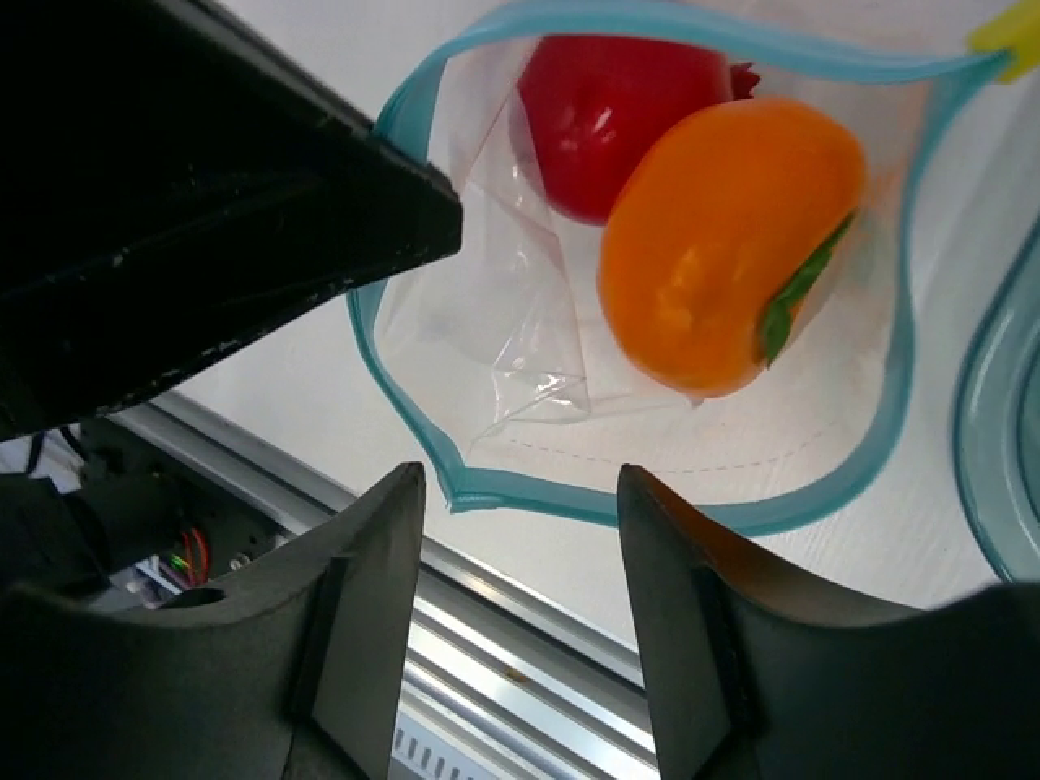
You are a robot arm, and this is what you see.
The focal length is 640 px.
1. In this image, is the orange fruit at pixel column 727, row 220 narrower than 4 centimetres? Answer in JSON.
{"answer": false}
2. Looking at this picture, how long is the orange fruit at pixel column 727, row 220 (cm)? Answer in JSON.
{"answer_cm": 8.1}
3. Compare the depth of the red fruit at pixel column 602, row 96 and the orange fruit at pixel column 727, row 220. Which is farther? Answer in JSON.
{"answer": "red fruit"}
